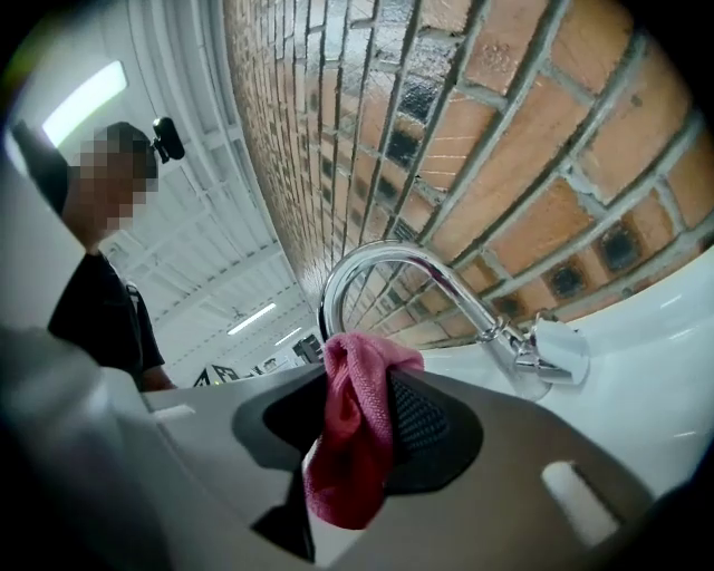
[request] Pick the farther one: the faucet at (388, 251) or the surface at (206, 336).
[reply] surface at (206, 336)
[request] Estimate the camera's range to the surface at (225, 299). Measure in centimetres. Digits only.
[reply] 275.5
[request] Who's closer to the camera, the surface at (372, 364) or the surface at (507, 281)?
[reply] surface at (372, 364)
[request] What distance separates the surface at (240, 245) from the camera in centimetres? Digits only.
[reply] 217.2
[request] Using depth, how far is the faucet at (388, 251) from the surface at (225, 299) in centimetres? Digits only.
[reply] 368.3
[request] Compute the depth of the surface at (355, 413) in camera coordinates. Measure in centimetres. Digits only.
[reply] 8.2
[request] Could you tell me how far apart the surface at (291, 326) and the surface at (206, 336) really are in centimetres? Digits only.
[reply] 234.6
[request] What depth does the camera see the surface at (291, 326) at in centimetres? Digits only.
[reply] 485.9
